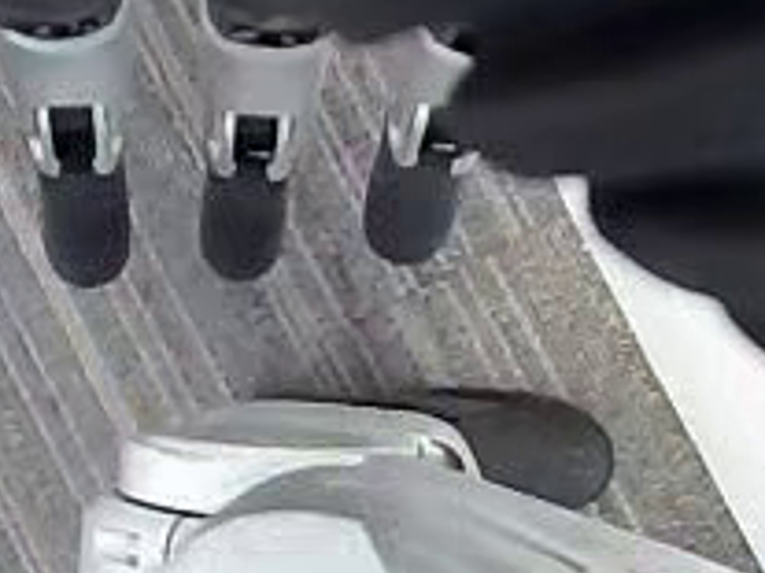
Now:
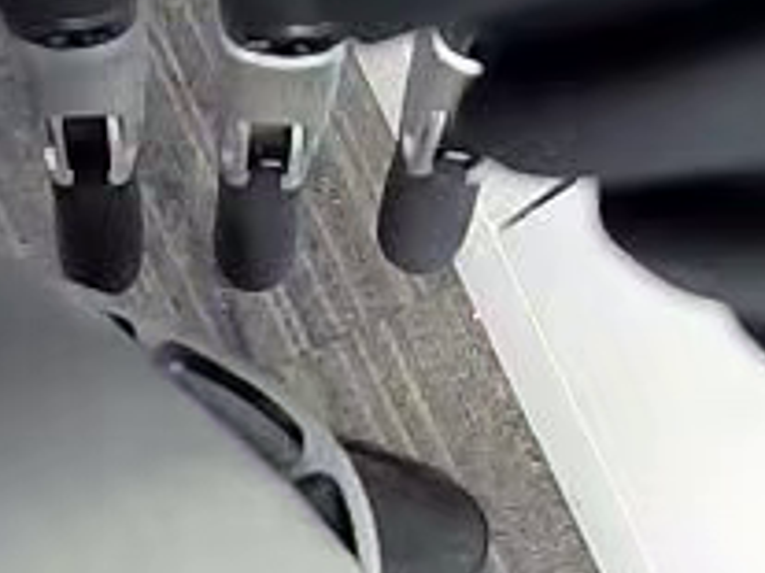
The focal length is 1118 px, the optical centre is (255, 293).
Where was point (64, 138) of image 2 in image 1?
on the gripper
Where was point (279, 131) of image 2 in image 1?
on the gripper
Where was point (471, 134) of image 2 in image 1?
on the gripper
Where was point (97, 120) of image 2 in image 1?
on the gripper
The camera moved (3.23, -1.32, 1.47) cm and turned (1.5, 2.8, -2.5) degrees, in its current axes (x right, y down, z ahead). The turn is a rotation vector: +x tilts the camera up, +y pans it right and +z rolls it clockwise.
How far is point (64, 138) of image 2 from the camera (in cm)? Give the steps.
Same point in image 1: it moves with the camera, so can't triangulate
Depth ≈ 16.6 cm
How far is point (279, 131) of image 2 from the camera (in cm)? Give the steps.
Same point in image 1: it moves with the camera, so can't triangulate
Depth ≈ 15.5 cm
